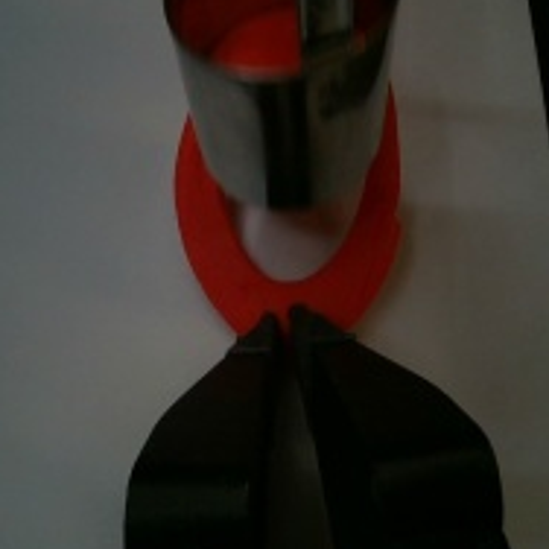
The spot at pixel 24,188 sits deeper in the scene than the spot at pixel 384,202, by 3 cm.
In the comparison between the spot at pixel 89,281 and the spot at pixel 77,503, the closer to the camera is the spot at pixel 77,503.
Measured from the camera, the white cutting board at 74,243 is 16 cm away.
The front-to-back separation from the spot at pixel 404,448 back to the spot at pixel 176,243 is 8 cm.
Looking through the camera, the spot at pixel 167,346 is about 15 cm away.
distance from the spot at pixel 167,346 to the white cutting board at 74,243 is roughly 5 cm
